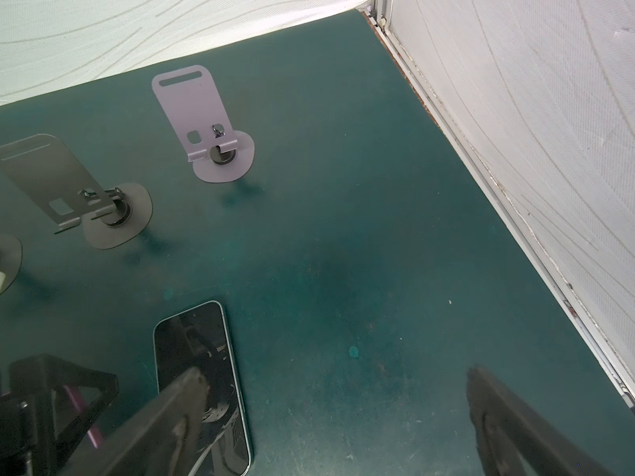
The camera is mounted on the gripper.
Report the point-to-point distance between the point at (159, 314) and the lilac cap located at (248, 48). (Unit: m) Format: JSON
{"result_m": null}
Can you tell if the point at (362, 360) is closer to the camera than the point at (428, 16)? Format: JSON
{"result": true}
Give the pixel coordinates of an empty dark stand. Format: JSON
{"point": [53, 181]}
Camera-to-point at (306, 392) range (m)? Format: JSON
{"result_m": 0.256}
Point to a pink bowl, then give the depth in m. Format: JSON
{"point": null, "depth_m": null}
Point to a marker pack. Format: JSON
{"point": null}
